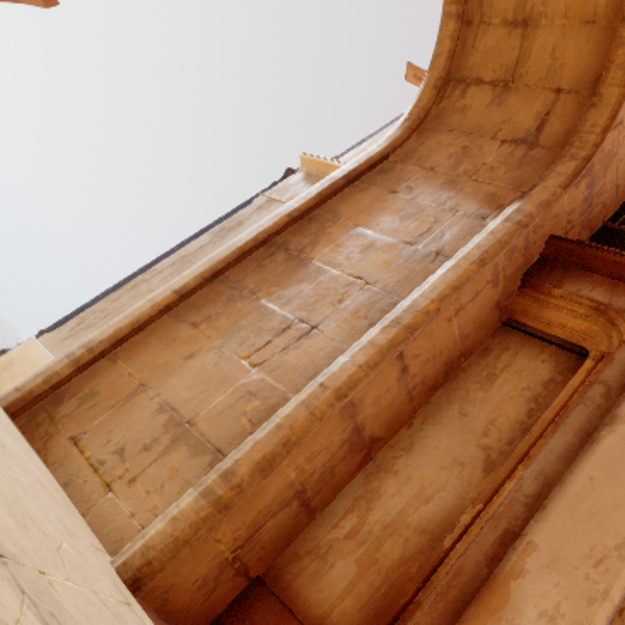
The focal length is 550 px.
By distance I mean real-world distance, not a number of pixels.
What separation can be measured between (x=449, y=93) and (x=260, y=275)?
362 centimetres

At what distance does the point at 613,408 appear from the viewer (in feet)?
12.3

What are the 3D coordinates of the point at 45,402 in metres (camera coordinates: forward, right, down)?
(5.32, -2.33, 0.82)

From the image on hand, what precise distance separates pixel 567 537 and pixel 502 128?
191 inches

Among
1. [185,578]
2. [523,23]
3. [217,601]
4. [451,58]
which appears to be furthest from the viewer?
[451,58]

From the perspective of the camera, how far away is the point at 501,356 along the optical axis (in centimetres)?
503

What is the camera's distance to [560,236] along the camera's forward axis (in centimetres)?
528

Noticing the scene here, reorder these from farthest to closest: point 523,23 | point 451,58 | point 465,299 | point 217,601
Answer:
1. point 451,58
2. point 523,23
3. point 465,299
4. point 217,601

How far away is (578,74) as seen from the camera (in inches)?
230

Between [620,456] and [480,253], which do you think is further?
[480,253]

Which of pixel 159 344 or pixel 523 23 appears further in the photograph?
pixel 523 23

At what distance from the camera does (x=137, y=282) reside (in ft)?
22.7

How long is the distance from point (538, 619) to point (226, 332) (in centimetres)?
352

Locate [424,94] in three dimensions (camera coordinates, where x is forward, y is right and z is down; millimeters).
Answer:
(7219, 1518, -2870)

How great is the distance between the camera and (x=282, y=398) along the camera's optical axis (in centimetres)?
440

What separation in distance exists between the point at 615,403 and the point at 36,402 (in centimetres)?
493

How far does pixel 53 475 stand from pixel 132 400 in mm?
792

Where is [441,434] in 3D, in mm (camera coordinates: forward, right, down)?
(4597, 1135, 1069)

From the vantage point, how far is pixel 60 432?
493 cm

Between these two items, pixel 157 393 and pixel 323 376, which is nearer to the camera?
pixel 323 376

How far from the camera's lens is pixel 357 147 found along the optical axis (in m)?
8.33

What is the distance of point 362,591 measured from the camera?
3834 mm

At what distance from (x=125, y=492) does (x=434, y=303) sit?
2761 millimetres
